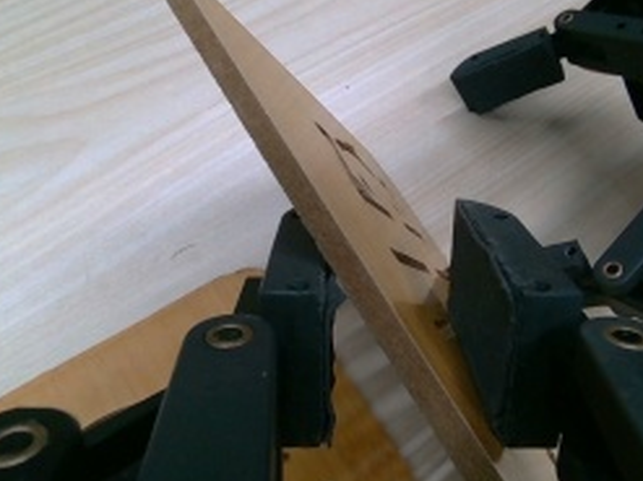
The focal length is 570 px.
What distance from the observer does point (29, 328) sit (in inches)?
7.36

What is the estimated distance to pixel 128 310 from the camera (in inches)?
7.57

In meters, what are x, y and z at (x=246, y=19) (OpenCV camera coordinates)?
(-0.033, -0.098, 0.249)

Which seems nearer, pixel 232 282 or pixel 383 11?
pixel 232 282

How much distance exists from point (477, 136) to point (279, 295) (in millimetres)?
181

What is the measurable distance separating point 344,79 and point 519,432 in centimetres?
18.9

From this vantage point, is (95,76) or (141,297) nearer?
(141,297)

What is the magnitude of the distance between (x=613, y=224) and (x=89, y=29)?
0.23 metres

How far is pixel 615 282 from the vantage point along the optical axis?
144 mm

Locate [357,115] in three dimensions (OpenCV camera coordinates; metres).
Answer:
(0.015, -0.052, 0.234)

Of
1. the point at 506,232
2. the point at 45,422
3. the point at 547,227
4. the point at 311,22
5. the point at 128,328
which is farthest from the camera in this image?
the point at 311,22

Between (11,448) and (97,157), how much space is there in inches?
6.75

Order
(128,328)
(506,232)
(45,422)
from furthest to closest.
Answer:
(128,328)
(506,232)
(45,422)

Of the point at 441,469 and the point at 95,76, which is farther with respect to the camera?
the point at 95,76

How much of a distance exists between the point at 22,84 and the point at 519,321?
0.22 meters

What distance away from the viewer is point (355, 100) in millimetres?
237

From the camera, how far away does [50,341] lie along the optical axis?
186mm

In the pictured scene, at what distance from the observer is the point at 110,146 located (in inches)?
8.52

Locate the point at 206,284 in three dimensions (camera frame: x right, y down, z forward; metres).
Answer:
(-0.037, 0.014, 0.186)

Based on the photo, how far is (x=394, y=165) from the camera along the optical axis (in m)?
0.23

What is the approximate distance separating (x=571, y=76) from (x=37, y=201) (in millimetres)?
232

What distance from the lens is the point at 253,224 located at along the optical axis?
209 millimetres

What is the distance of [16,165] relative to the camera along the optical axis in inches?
8.25
